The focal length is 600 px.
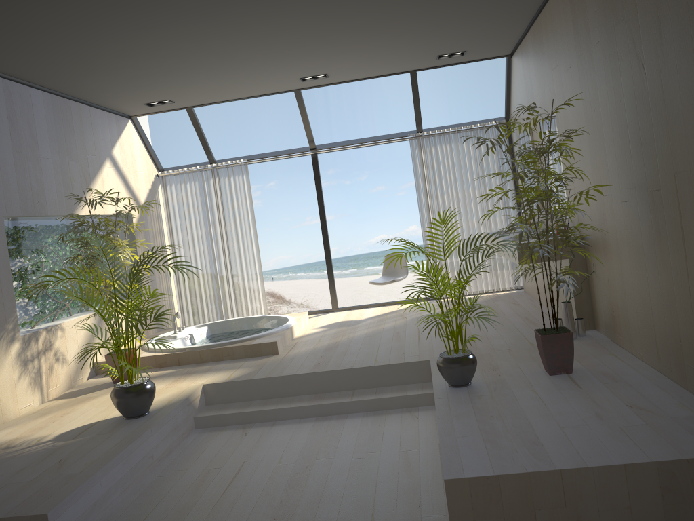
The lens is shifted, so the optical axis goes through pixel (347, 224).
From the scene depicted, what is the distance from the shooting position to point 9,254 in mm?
4873

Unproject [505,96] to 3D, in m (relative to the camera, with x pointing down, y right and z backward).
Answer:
(-1.53, 1.91, -7.21)

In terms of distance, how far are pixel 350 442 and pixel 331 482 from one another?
563mm

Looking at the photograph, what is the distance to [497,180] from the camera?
7.40 meters

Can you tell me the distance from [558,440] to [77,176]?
505 centimetres

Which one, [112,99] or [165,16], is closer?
[165,16]

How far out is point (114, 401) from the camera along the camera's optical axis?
409cm

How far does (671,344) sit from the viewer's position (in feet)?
11.1

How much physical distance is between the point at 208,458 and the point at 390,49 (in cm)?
401

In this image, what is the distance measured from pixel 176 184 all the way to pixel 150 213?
0.55 m

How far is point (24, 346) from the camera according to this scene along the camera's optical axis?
4837 mm

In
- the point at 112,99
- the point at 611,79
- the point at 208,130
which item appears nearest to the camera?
the point at 611,79

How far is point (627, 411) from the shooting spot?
3057mm

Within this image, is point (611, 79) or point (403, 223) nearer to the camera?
point (611, 79)

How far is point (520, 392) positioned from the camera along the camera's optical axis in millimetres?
3578

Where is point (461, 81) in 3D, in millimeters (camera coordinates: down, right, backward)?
(-4117, 3298, -17324)

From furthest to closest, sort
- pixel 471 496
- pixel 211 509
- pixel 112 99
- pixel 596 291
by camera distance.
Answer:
pixel 112 99 > pixel 596 291 > pixel 211 509 > pixel 471 496

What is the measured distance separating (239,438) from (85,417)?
1142 millimetres

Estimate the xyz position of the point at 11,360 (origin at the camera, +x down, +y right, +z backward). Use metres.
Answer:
(1.06, -2.61, -4.67)

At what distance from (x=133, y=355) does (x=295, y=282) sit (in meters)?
13.7

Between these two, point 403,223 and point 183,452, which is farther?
point 403,223

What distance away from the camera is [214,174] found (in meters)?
7.74

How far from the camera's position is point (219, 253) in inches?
305
